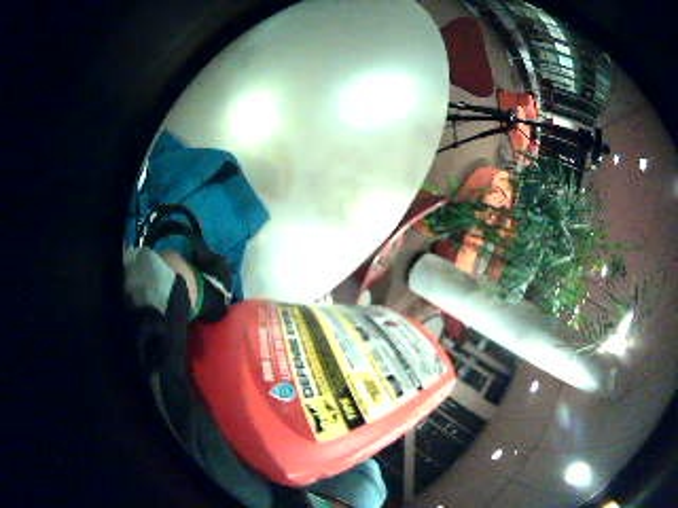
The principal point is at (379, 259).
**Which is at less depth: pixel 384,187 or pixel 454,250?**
Of pixel 454,250 and pixel 384,187, the one nearer the lens is pixel 384,187.

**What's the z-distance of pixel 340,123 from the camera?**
Measured from the camera, pixel 340,123 is 19.1 cm away.

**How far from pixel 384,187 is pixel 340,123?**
The estimated distance from pixel 384,187 to pixel 340,123 is 14.4 cm.

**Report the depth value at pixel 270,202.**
Seen from the camera, pixel 270,202 lies at a depth of 20.5 cm.

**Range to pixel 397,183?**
Relative to the camera, pixel 397,183 sits at a depth of 30.6 cm.

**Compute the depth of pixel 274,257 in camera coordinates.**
Seen from the camera, pixel 274,257 lies at a depth of 25.1 cm.

